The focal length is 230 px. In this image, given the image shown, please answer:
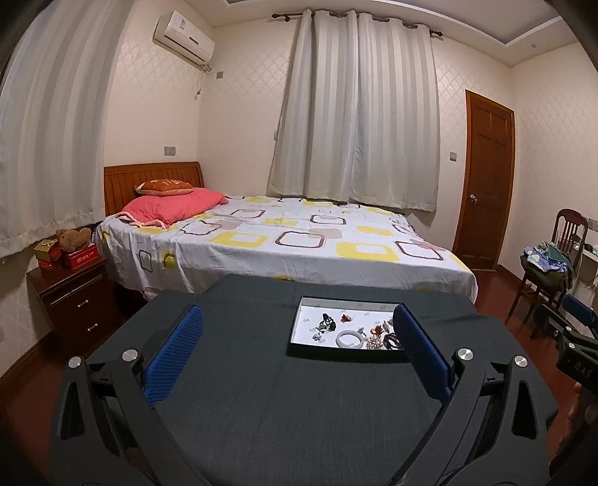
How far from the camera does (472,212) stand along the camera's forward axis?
202.9 cm

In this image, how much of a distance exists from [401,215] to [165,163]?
7.337 feet

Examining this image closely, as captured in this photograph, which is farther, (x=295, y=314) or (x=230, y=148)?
(x=230, y=148)

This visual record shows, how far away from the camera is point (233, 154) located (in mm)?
2255

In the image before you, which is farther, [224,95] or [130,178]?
[224,95]

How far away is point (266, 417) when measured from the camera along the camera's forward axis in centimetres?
31.8

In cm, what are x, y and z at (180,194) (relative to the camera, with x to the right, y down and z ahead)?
(-86.2, -34.6, 150.5)

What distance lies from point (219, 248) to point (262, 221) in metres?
0.473

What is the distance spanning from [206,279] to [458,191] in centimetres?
247.8

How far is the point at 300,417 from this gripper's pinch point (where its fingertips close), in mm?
336

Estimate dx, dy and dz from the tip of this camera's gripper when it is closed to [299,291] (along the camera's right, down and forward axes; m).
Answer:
(0.002, 0.138, 0.671)

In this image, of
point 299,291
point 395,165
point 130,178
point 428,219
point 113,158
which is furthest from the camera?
point 428,219

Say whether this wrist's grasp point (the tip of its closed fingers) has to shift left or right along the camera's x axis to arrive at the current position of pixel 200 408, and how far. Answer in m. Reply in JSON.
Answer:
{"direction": "left", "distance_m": 0.180}

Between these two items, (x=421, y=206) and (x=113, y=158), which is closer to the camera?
(x=113, y=158)

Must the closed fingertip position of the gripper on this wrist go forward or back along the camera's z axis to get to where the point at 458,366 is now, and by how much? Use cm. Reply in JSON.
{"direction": "back", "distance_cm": 6.9}

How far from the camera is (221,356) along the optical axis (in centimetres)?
45.3

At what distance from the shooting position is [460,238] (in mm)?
2141

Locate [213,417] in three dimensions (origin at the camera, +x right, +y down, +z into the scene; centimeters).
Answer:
(-15.1, 31.0, 29.8)

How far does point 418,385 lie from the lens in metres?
0.374

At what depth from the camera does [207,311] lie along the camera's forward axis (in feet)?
1.980

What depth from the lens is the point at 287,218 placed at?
1489 millimetres

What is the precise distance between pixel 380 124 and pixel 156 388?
231.7cm

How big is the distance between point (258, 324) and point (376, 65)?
2.427 metres

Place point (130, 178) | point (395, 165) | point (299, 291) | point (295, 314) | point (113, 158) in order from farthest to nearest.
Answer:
point (395, 165)
point (130, 178)
point (113, 158)
point (299, 291)
point (295, 314)

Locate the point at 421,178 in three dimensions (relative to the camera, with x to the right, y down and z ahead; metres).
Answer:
(1.204, -0.620, 1.980)

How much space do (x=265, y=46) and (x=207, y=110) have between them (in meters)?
0.989

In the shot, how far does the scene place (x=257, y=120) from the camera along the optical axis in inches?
83.42
